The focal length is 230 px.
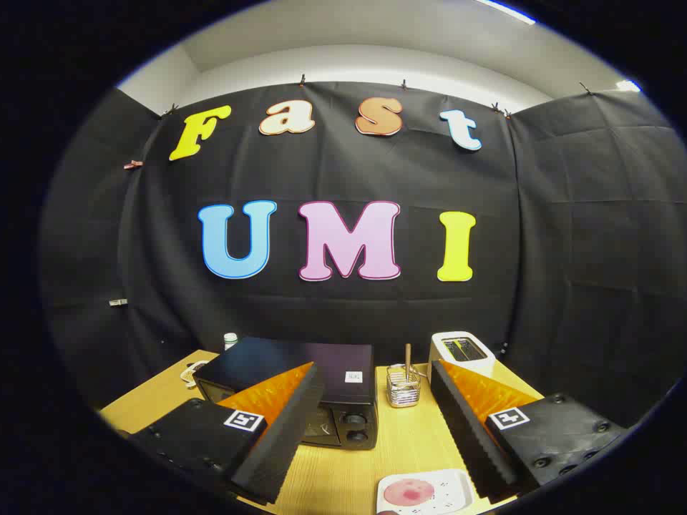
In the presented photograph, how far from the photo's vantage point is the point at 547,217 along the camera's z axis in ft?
2.576

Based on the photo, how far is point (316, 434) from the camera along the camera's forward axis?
0.265 m

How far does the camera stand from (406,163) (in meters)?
0.878

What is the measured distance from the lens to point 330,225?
0.837 meters

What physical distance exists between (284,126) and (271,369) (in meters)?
1.016

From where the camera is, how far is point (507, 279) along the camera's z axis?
86.2cm

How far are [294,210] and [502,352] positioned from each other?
1.196 m

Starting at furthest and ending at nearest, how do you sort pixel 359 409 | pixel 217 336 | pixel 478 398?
1. pixel 217 336
2. pixel 359 409
3. pixel 478 398

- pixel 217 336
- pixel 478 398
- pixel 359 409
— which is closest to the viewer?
pixel 478 398

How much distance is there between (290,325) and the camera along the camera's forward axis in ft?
2.651

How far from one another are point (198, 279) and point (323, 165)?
0.701 m

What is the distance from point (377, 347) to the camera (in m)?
0.814

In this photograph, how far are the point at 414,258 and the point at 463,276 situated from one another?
22.9cm

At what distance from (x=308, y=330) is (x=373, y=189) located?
25.67 inches

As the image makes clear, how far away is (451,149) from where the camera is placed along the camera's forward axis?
35.43 inches

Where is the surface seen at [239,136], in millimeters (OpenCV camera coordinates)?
(-491, -613, 844)

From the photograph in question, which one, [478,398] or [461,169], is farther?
[461,169]

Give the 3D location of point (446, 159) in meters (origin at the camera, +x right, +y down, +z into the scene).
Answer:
(0.439, -0.516, 0.893)

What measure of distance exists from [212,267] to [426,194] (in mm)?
900

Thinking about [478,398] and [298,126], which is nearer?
[478,398]

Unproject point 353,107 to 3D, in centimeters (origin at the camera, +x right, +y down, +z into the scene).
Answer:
(1.3, -81.1, 89.2)

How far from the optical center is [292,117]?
0.864 metres
